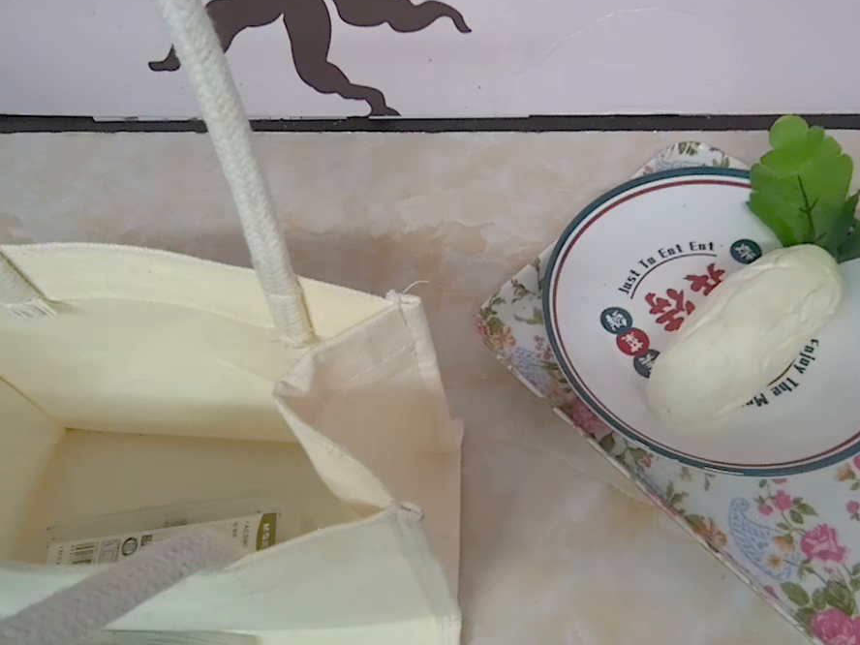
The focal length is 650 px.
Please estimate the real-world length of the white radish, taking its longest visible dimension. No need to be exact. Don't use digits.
twelve centimetres
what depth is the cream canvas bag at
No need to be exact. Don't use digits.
thirty-one centimetres
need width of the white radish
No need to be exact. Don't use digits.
five centimetres
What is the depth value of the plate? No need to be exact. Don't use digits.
forty-one centimetres
